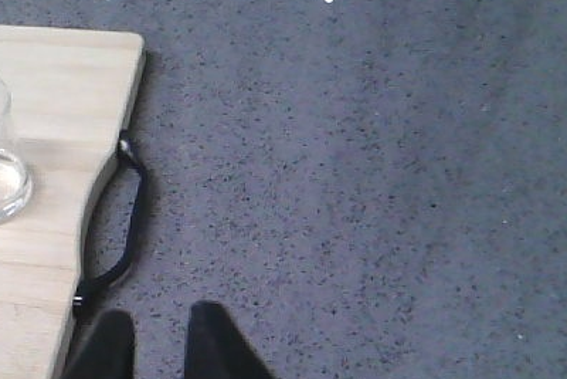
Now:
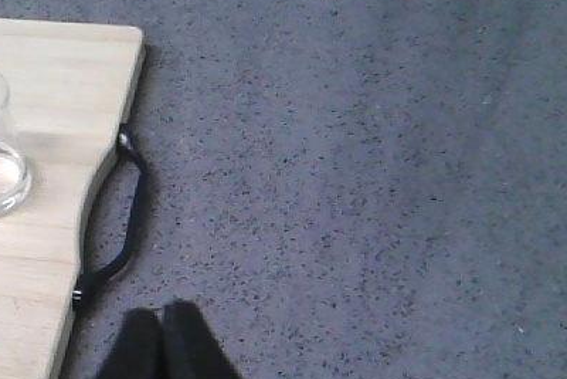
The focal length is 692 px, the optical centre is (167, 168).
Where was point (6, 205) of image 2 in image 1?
[7, 211]
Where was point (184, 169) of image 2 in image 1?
[185, 175]
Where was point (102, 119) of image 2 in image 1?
[103, 126]
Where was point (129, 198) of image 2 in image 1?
[130, 204]
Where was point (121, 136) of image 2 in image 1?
[121, 143]
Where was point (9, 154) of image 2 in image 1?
[10, 160]
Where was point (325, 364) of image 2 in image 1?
[325, 370]
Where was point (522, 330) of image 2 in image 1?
[521, 336]
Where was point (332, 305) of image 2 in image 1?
[332, 312]
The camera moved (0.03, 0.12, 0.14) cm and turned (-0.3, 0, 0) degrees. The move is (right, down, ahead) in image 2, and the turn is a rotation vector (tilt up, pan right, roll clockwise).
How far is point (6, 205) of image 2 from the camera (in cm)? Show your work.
Match in image 1: (7, 211)
Lens distortion: small
Corrected for the turn = (7, 211) rotated by (0.3, 0, 0) degrees = (7, 207)
Disparity in y = 207 - 205 = 2 px, too small to triangulate
Estimated depth: about 34.0 cm
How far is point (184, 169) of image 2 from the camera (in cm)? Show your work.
Match in image 1: (185, 175)
Lens distortion: small
Corrected for the turn = (185, 175) rotated by (0.3, 0, 0) degrees = (185, 171)
Disparity in y = 171 - 169 = 2 px, too small to triangulate
Estimated depth: about 37.6 cm
